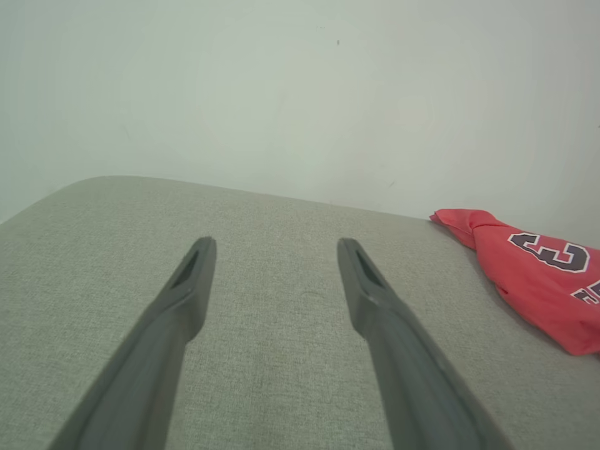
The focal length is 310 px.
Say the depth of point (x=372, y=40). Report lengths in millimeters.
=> 541 millimeters.
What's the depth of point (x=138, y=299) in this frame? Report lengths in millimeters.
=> 238 millimeters.
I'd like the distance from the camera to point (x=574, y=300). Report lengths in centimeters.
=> 30.5 centimeters.
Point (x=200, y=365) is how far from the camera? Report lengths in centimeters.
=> 20.4 centimeters.
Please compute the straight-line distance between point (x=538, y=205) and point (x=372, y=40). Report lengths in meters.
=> 0.520 meters.
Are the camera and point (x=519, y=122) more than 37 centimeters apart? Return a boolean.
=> True
